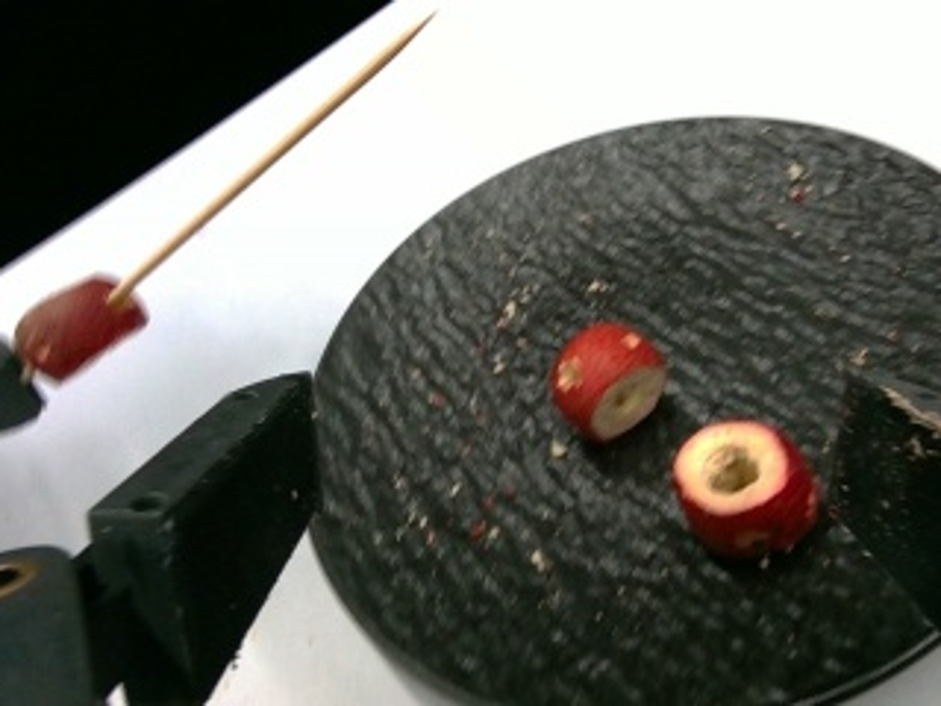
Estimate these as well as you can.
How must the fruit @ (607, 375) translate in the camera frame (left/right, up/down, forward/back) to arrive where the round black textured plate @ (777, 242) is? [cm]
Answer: Right: 5.9cm / up: 4.0cm / forward: 4.1cm.
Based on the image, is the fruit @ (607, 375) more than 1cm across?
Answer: Yes.
